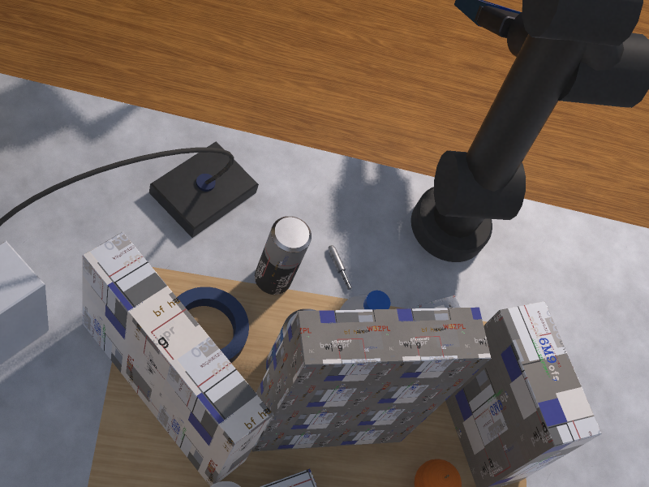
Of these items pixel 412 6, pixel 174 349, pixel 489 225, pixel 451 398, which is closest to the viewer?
pixel 174 349

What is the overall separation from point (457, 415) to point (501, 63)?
1.715m

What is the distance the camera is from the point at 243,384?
0.939 m

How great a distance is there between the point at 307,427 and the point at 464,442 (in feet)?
0.810

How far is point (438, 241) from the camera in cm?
128.1

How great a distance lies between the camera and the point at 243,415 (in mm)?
922

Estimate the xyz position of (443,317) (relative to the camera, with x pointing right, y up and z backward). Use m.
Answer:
(0.124, -0.077, -0.906)

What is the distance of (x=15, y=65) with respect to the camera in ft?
7.323

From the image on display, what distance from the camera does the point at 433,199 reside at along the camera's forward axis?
4.319ft

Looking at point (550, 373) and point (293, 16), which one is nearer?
point (550, 373)

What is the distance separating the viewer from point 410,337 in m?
0.886

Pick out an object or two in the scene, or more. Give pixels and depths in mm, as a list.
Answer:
- box (521, 400): 1012 mm

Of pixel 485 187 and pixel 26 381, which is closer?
pixel 26 381

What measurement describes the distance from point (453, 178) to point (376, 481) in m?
0.418

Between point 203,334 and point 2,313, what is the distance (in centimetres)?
22.8

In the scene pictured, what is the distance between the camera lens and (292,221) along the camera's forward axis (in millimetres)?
1119

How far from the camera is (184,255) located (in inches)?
47.66

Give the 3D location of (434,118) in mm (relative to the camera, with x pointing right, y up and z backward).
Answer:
(313, 355, -2483)
